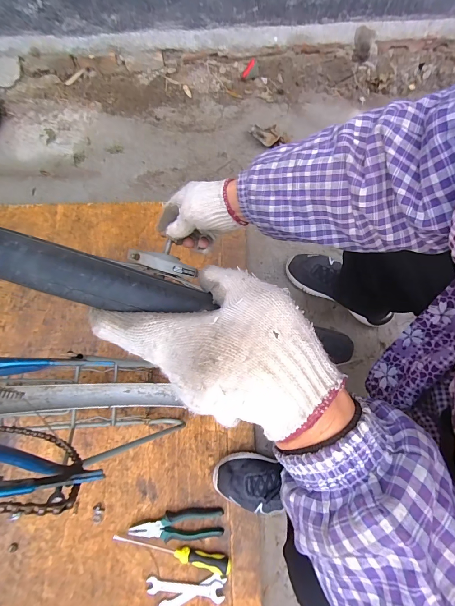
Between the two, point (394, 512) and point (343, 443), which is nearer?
point (394, 512)

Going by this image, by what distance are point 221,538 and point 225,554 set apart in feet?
0.093

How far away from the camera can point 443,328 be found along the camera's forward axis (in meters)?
0.391

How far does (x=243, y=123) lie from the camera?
3.000 ft

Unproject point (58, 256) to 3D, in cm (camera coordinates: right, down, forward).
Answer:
(-10.5, -2.9, 19.2)

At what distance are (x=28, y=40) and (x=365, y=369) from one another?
4.153 feet

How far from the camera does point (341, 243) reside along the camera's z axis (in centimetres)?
35.1

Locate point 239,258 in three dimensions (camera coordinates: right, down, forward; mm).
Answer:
(31, -120, 827)

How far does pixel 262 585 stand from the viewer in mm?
657

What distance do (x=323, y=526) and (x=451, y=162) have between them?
10.38 inches

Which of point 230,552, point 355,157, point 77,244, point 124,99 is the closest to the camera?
point 355,157

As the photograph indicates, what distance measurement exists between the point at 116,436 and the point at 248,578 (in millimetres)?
411

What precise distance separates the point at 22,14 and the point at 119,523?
126.9 cm

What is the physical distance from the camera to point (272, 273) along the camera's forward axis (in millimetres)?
830

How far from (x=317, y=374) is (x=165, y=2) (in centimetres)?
105.4

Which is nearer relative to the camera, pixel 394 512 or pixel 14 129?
pixel 394 512

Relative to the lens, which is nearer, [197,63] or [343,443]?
[343,443]

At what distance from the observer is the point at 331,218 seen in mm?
327

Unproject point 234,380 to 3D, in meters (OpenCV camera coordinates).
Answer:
(0.004, 0.045, 0.180)

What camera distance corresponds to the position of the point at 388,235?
0.996ft

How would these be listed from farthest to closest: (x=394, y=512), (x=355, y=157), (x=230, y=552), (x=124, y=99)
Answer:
(x=124, y=99), (x=230, y=552), (x=355, y=157), (x=394, y=512)

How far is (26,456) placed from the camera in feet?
1.298

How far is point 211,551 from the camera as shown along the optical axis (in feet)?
2.128
